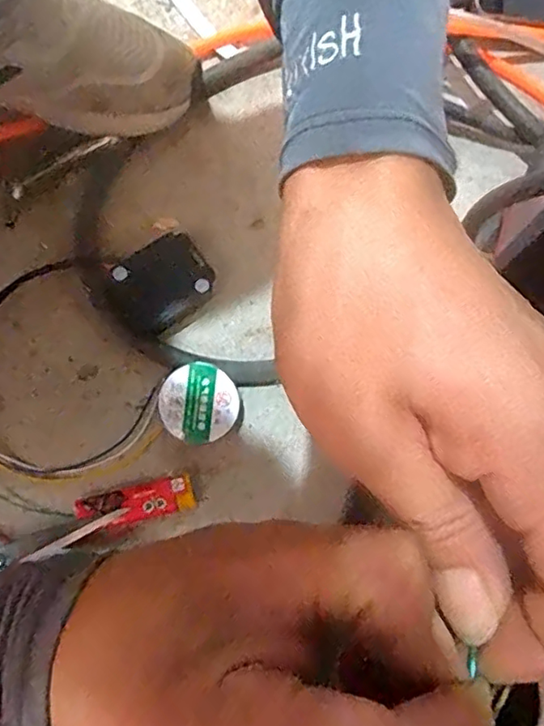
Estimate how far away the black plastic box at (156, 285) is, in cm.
42.2
